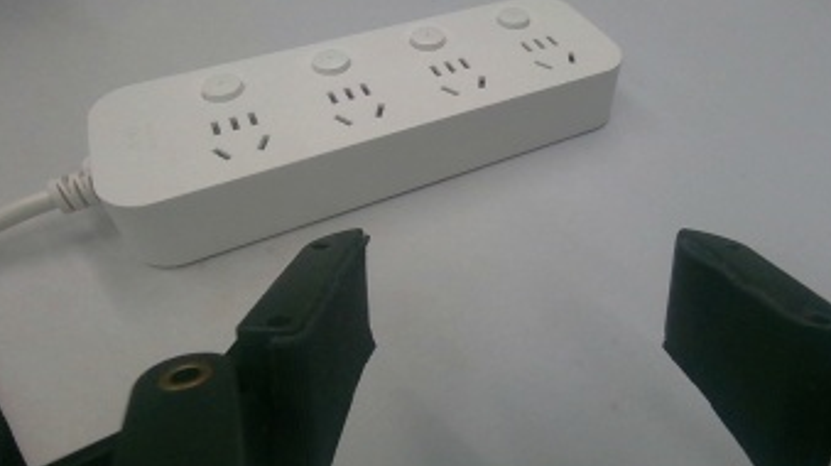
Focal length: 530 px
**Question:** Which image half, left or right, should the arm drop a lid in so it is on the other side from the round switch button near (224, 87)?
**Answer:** Right

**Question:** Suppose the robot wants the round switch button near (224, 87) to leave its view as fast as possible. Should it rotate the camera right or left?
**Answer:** Right

